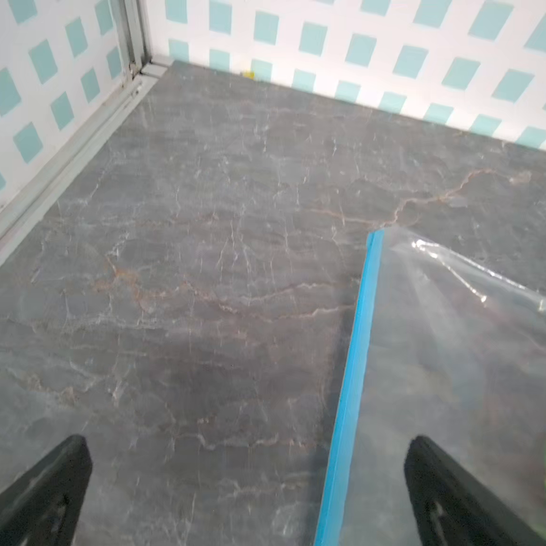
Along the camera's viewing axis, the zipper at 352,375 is 199mm out.
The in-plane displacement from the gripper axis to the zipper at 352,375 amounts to 68mm to the right and 54mm down.
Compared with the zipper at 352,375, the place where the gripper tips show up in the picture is lower.
